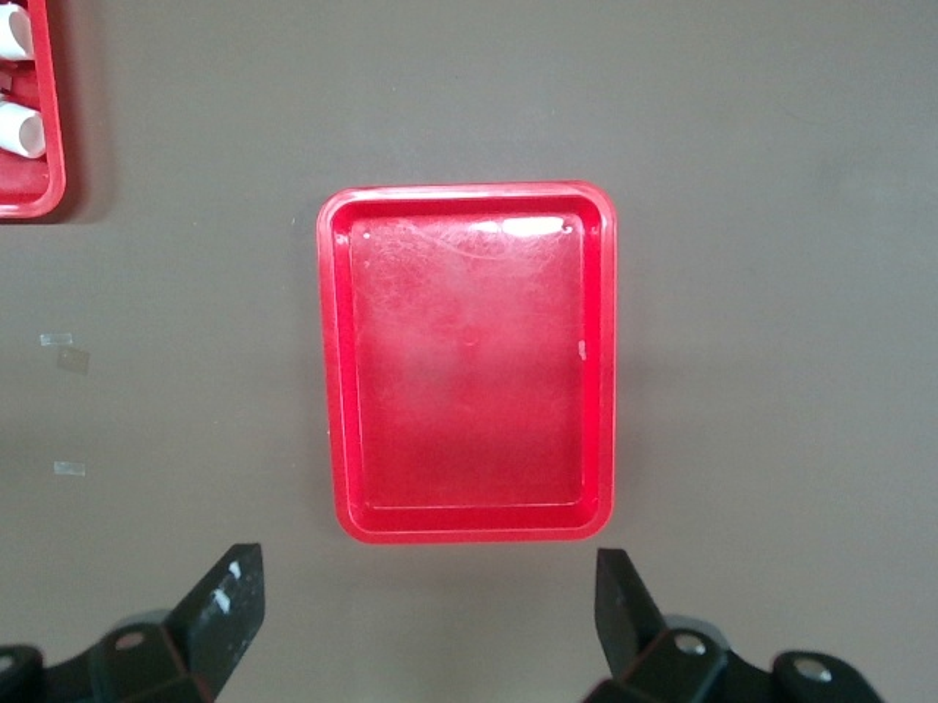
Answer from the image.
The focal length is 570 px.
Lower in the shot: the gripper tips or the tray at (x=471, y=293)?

The gripper tips.

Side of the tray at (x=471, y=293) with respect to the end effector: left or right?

Right.

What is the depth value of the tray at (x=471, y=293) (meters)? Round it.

0.53 metres.

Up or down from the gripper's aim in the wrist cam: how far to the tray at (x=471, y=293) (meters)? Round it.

Up 0.07 metres.

